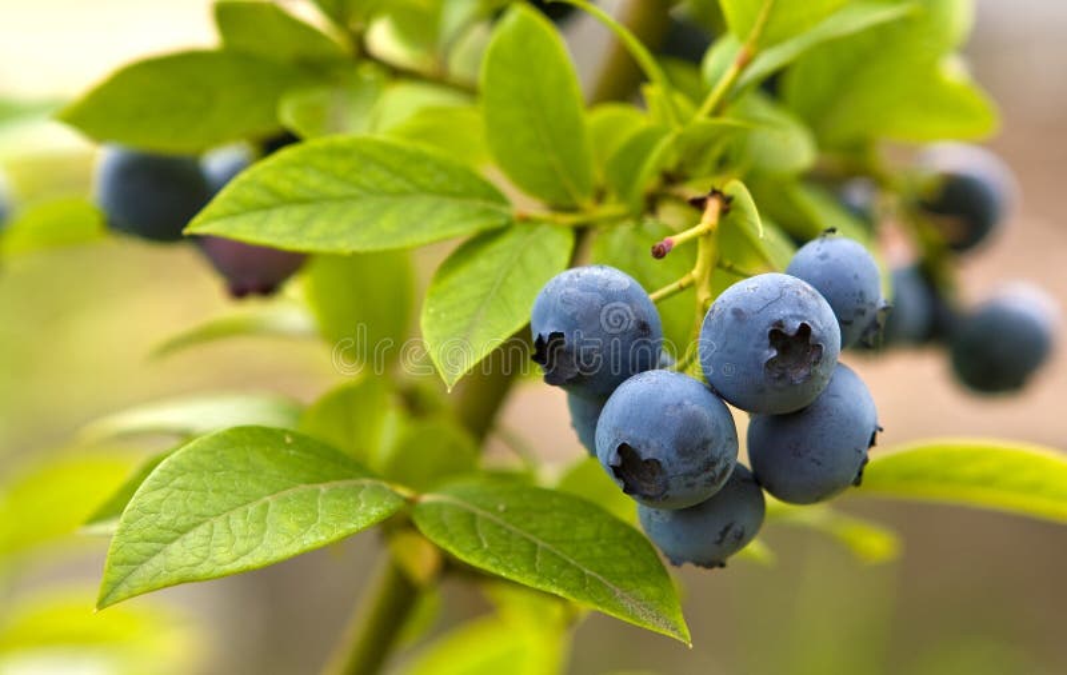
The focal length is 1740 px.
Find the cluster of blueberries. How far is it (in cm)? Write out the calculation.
Pixel: (739, 370)
Edges: (571, 407), (856, 378)
Apparent size = sqrt((856 - 571)^2 + (407 - 378)^2) = 286 px
Actual size: about 3.0 cm
Distance from the camera = focal length * actual size / apparent size = 1740 * 3.0 / 286 = 18.3 cm
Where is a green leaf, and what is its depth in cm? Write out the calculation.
Pixel: (352, 198)
Edges: (190, 224), (502, 195)
Apparent size = sqrt((502 - 190)^2 + (224 - 195)^2) = 313 px
Actual size: about 3.6 cm
Distance from the camera = focal length * actual size / apparent size = 1740 * 3.6 / 313 = 20.0 cm
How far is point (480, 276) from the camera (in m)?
0.196
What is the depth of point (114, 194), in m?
0.251
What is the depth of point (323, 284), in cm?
26.5
